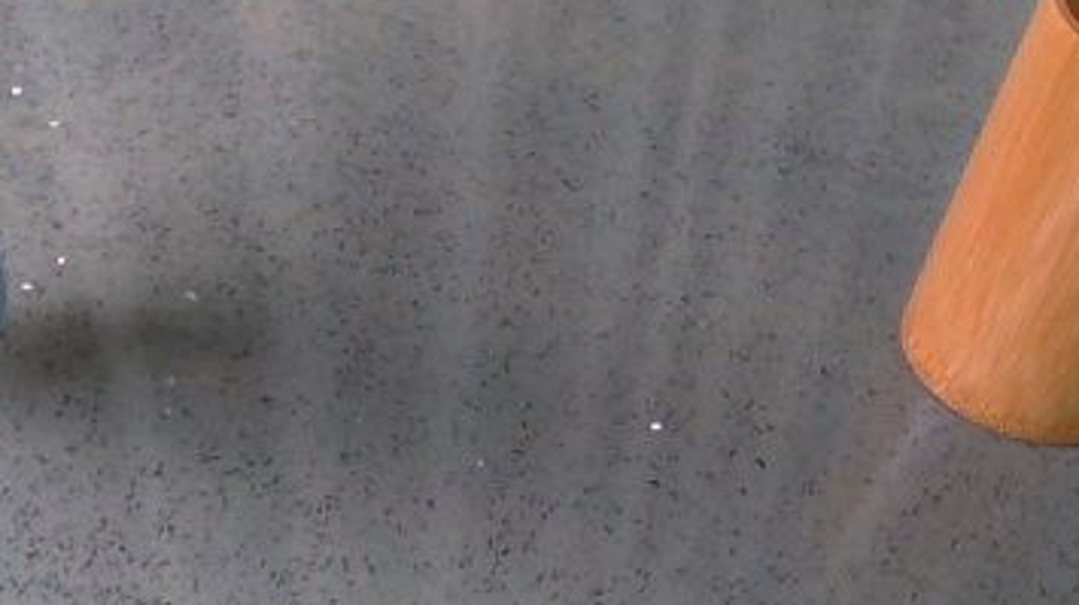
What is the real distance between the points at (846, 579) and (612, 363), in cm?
10.4
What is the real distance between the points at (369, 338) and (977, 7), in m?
0.35
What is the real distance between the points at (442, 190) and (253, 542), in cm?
17.3
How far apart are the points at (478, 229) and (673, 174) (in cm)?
8.7
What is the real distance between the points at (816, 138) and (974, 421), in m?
0.15
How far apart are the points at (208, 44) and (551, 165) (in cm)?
16.6
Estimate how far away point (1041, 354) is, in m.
0.36
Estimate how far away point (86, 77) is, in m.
0.50
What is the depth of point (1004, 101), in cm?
33.1
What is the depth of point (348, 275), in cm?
42.8
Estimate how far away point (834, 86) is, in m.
0.51
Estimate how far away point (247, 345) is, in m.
0.41
